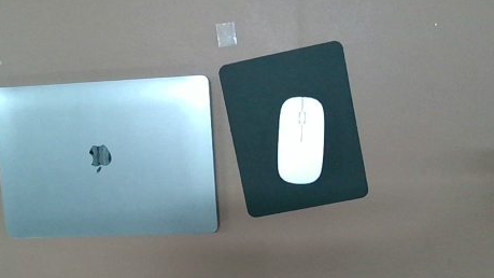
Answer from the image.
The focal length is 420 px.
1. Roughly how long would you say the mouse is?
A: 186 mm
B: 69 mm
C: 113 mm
C: 113 mm
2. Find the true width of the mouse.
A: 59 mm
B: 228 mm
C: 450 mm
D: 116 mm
A: 59 mm
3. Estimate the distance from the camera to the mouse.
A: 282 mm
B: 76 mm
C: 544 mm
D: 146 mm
C: 544 mm
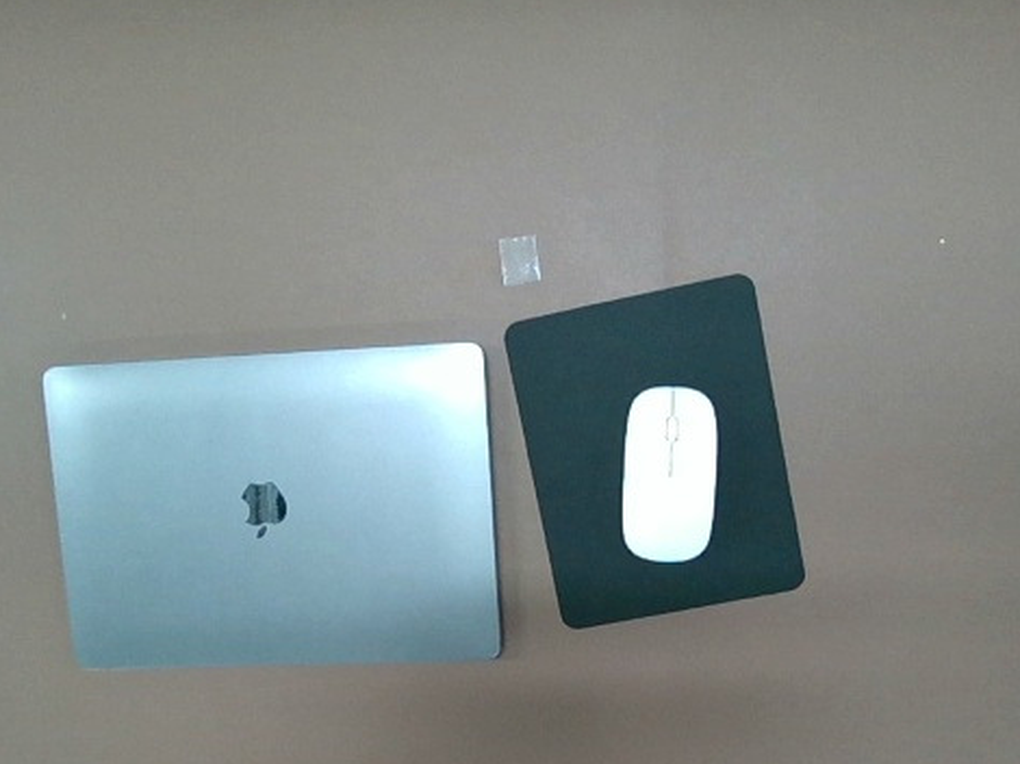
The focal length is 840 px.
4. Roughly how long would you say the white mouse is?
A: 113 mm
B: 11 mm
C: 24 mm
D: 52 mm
A: 113 mm
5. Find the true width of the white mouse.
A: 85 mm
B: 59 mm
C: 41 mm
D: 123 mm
B: 59 mm
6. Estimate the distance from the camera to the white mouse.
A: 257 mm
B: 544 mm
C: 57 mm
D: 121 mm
B: 544 mm
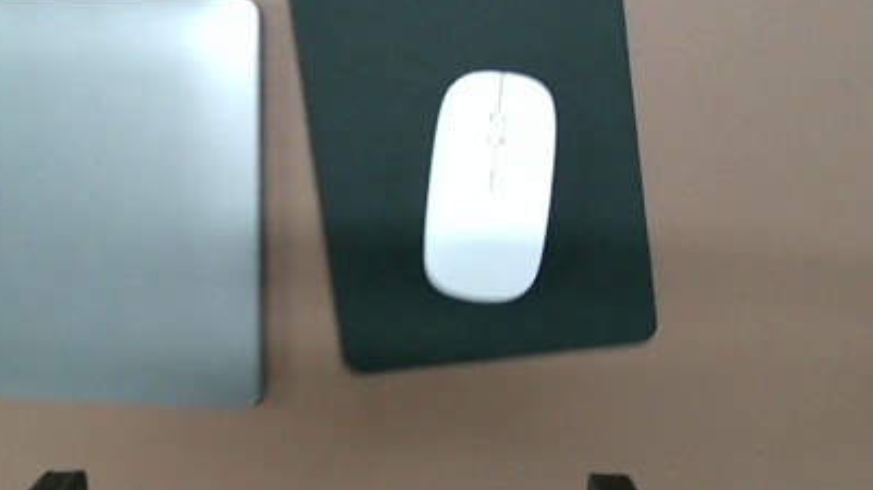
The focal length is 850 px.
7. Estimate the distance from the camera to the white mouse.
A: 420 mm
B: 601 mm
A: 420 mm
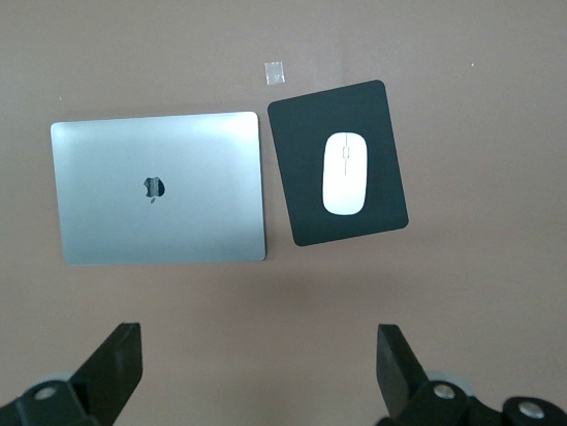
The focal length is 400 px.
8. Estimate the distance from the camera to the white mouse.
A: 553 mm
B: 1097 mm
A: 553 mm
